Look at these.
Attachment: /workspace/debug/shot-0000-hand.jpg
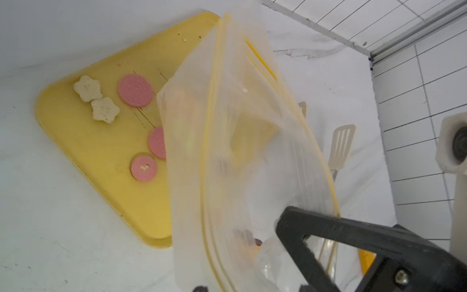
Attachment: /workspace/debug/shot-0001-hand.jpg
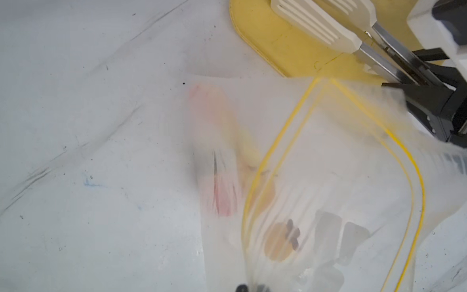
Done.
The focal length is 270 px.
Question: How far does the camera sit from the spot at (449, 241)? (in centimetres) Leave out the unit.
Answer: 33.4

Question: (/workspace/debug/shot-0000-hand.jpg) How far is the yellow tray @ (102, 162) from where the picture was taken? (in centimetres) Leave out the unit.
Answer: 31.9

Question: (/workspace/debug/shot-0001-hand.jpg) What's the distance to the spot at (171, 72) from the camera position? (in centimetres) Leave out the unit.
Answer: 25.6

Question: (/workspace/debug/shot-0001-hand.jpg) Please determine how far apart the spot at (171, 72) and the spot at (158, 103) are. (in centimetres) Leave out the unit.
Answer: 3.0

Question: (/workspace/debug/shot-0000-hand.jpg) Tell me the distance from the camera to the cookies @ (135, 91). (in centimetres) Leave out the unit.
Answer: 35.6

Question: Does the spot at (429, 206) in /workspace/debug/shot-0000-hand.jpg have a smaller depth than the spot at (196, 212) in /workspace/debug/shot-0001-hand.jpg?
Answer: Nope

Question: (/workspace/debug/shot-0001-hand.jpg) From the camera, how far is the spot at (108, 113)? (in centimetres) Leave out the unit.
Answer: 25.4

